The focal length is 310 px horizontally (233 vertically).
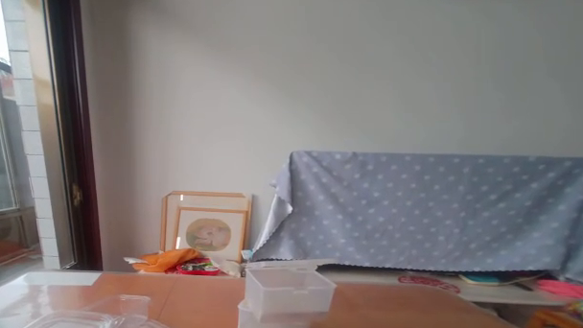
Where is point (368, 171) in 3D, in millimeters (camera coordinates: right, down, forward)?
(325, 61, 1539)

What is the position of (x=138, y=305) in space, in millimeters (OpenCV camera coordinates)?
(-291, 359, 489)

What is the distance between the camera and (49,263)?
1.283 metres

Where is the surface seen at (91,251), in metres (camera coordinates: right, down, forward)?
(-1.022, 0.558, 1.329)

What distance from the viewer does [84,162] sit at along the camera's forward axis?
133.0 centimetres

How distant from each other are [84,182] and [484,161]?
1815 millimetres

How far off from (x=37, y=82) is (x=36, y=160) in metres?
0.430

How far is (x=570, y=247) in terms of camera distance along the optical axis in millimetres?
1819

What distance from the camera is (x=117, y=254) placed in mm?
1568

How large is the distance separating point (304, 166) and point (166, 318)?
3.552 feet

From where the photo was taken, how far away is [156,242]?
1813 millimetres

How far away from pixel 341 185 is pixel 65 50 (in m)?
1.367

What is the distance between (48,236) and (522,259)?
7.810 feet

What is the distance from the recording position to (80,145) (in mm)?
1314

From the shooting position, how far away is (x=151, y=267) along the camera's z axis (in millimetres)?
1287

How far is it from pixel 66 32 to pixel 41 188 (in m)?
0.854

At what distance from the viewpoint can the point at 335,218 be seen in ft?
4.968

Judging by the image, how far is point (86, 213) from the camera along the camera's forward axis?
1300 millimetres
